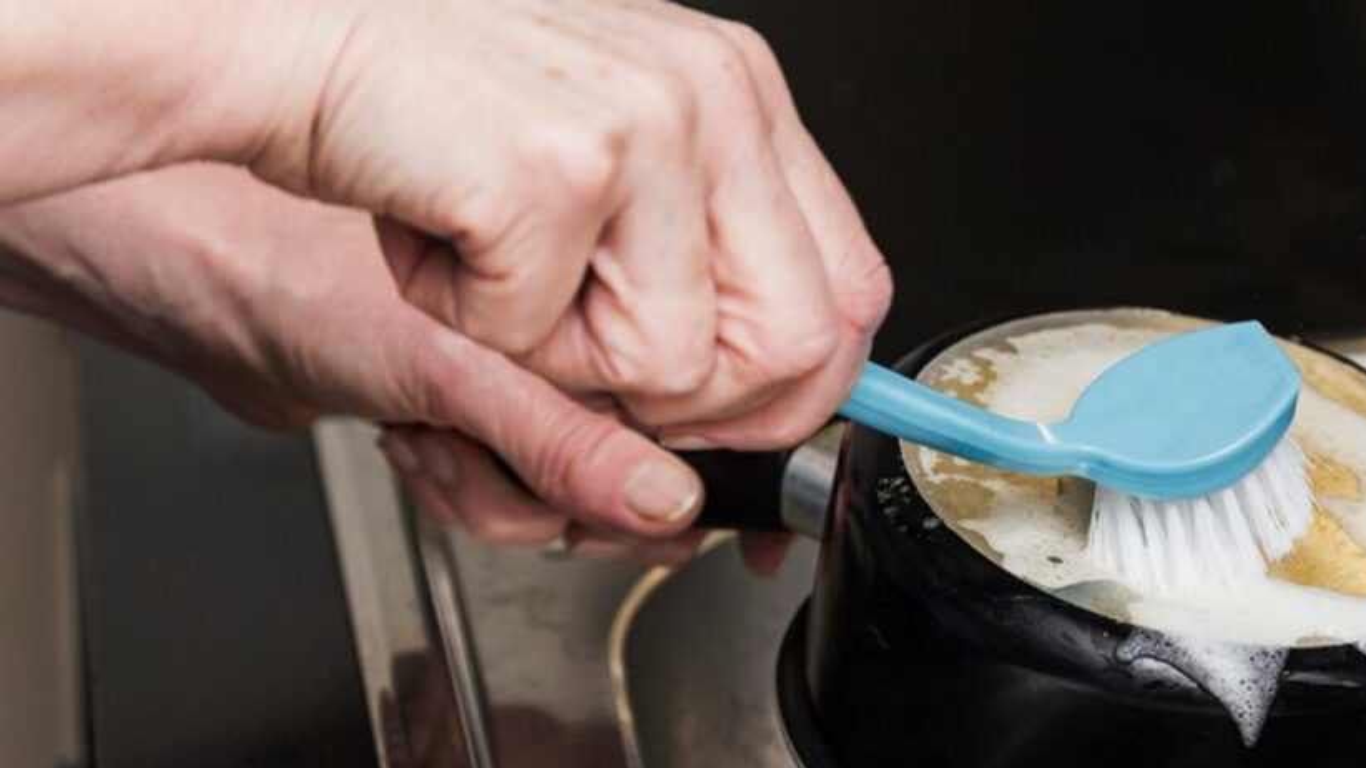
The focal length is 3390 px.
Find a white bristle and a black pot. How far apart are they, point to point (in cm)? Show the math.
White bristle: pixel (1205, 527), depth ≈ 76.3 cm
Black pot: pixel (1079, 735), depth ≈ 73.7 cm
Offset across the image ≈ 5.4 cm
Depth offset = 76.3 − 73.7 = 2.6 cm
Total distance = √(offset across the image² + depth offset²) = √(5.4² + 2.6²) = 6.0 cm
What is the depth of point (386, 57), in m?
0.67
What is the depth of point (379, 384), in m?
0.91
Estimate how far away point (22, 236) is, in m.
0.91
